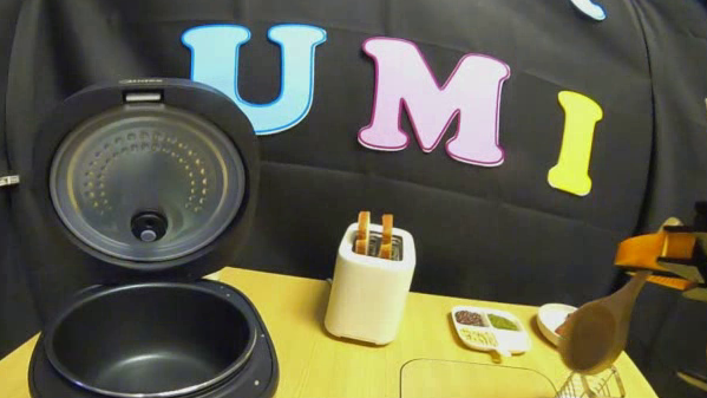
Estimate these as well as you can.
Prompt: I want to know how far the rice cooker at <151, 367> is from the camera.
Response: ~35.5 centimetres

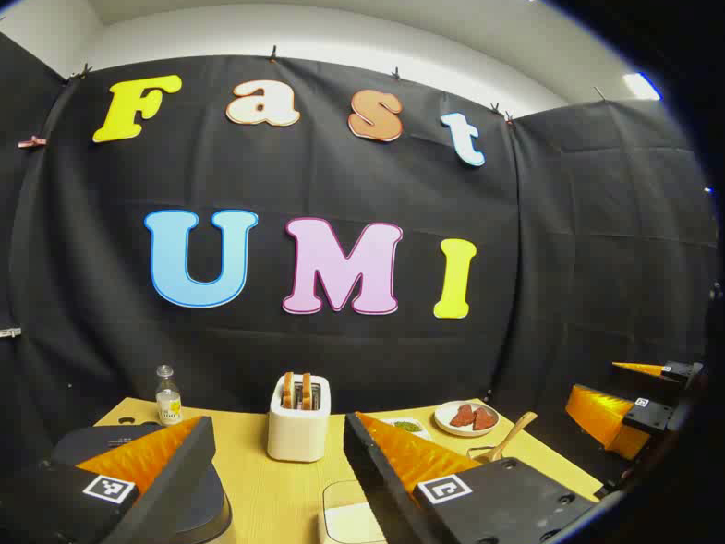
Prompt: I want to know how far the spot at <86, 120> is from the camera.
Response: ~55.1 centimetres

